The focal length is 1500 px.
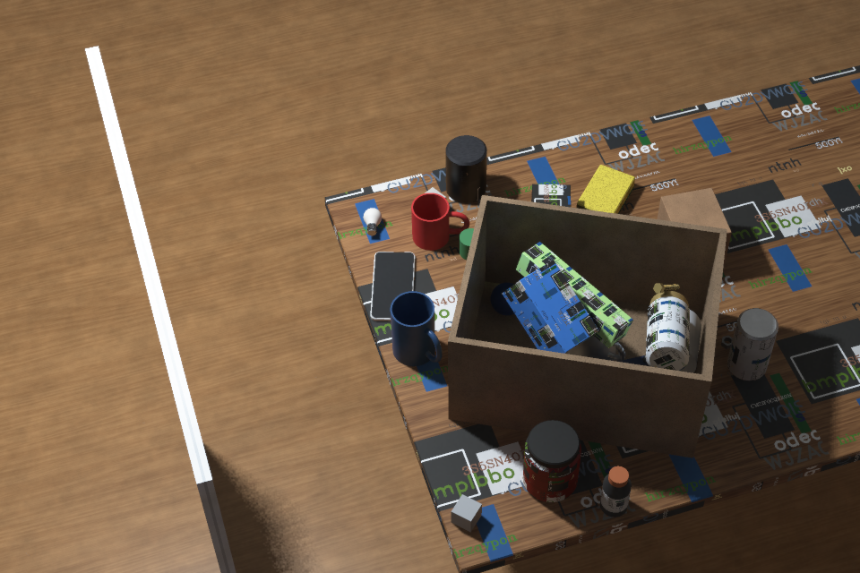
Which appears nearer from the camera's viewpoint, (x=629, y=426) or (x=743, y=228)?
(x=629, y=426)

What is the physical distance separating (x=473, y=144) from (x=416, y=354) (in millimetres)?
423

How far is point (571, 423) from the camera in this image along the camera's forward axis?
94.63 inches

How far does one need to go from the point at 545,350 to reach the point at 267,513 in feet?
3.318

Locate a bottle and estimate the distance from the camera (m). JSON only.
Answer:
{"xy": [615, 492], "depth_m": 2.297}

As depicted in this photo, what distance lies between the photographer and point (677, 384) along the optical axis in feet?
7.424

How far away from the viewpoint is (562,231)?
248.7cm

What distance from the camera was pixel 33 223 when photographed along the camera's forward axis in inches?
143.44

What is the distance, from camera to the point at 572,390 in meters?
2.331

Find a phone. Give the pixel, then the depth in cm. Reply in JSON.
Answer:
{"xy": [391, 281], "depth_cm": 263.1}

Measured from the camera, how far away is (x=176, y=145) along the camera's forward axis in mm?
3793

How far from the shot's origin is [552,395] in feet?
7.715

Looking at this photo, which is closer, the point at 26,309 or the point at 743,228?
the point at 743,228

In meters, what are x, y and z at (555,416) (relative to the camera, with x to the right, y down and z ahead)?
(0.201, 0.208, 2.398)

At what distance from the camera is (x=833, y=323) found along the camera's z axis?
257.2 cm

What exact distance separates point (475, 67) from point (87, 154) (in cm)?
102.3

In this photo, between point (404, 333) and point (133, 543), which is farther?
point (133, 543)

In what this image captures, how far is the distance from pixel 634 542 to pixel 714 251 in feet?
2.859

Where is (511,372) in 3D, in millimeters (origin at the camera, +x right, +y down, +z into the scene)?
(125, 134, 2325)
